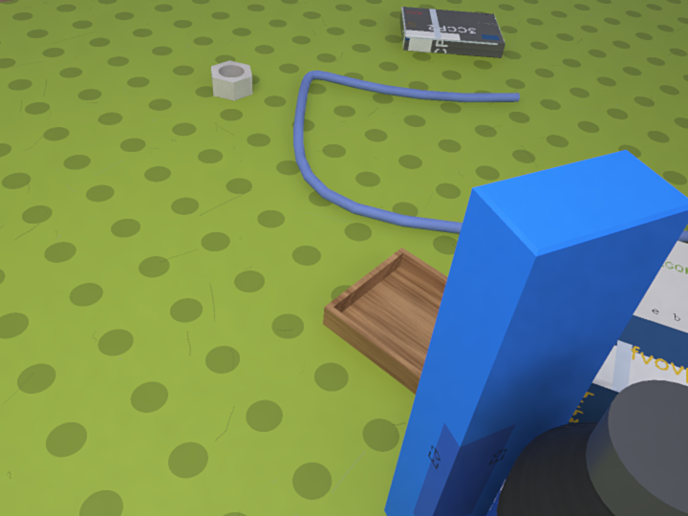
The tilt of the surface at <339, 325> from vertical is 1°.
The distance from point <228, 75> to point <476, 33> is 19.7 centimetres.
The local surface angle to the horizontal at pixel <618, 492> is 90°.
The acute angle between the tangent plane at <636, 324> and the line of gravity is 90°.
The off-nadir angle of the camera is 46°.
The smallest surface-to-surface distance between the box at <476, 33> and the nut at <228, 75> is 12.8 centimetres.
